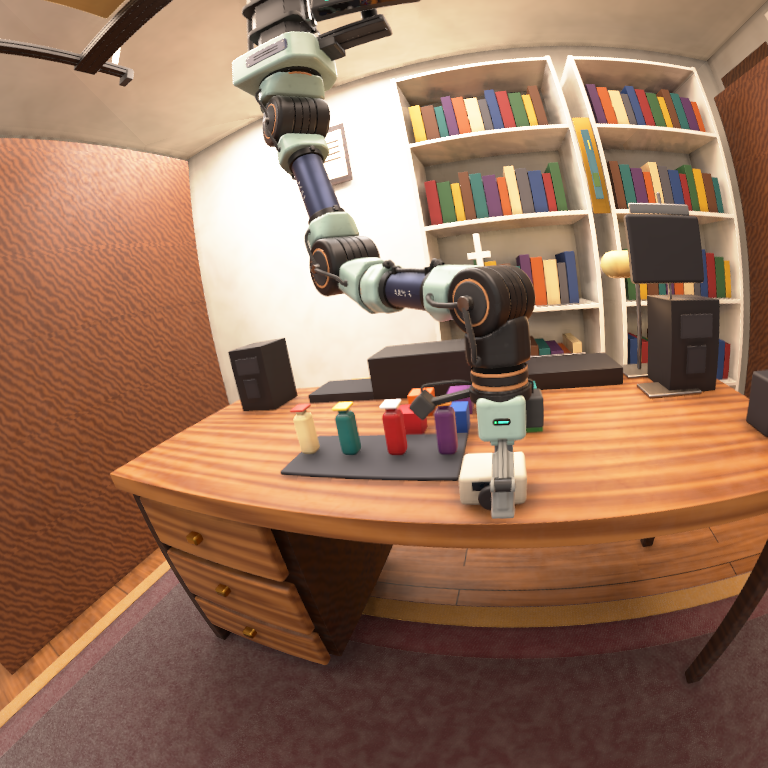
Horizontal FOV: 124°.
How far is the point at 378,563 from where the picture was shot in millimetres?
1168

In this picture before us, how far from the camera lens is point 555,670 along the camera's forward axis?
709mm

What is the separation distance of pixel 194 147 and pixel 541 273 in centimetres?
318.7

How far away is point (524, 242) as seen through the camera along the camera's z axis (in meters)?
1.769

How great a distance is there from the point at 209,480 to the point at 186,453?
24.0cm

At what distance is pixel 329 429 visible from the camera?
0.899m

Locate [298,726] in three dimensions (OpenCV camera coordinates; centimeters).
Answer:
(-24.5, 98.2, 65.1)

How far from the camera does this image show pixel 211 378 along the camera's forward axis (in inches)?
84.74

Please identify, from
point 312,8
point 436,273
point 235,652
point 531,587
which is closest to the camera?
point 436,273

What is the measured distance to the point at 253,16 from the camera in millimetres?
455

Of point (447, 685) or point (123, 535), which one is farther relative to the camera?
point (123, 535)

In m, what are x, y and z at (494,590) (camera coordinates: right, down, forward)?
(0.413, 0.772, 1.123)

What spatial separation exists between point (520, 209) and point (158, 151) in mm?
3105

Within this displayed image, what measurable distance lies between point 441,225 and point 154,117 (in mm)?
2393

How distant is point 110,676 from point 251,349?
4.609 feet

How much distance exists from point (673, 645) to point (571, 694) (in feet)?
1.226

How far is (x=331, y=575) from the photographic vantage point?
0.852 m

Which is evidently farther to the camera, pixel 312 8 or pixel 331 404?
pixel 331 404

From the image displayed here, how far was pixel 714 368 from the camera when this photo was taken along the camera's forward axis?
2.070 ft

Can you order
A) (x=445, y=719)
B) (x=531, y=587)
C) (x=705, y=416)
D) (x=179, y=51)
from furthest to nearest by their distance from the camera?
(x=179, y=51) > (x=531, y=587) > (x=445, y=719) > (x=705, y=416)

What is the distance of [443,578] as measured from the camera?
124.1cm

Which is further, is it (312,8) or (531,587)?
(531,587)

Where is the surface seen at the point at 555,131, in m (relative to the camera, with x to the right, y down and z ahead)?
(0.834, -1.228, 1.269)
